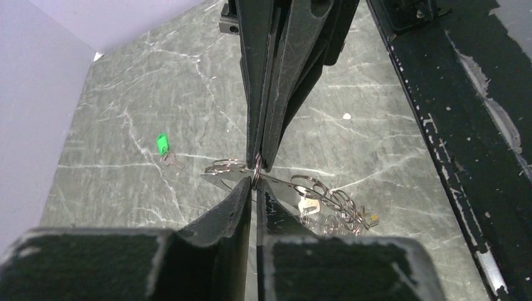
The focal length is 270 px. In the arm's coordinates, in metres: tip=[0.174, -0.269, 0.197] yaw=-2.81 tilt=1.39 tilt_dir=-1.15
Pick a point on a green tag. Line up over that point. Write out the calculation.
Green tag: pixel (163, 147)
Spot straight below the gripper: (334, 239)
Error right in the picture: about -0.278 m
Error up in the picture: about 0.175 m
Picture right, in the arm's axes = (cos(yaw), sin(yaw)) = (cos(-2.81), sin(-2.81)) = (-0.946, -0.326)
Picture up, in the arm's axes = (-sin(yaw), cos(yaw)) = (0.326, -0.946)
Move = error right * picture right + error up * picture up = -0.278 * (-0.946, -0.326) + 0.175 * (0.326, -0.946) = (0.320, -0.075) m
New position = tip + move = (0.174, -0.269) + (0.320, -0.075) = (0.494, -0.344) m
Distance to move = sqrt(0.320^2 + (-0.075)^2) = 0.329 m
Lined up to begin with (within 0.02 m)? 0.329 >= 0.02, so no
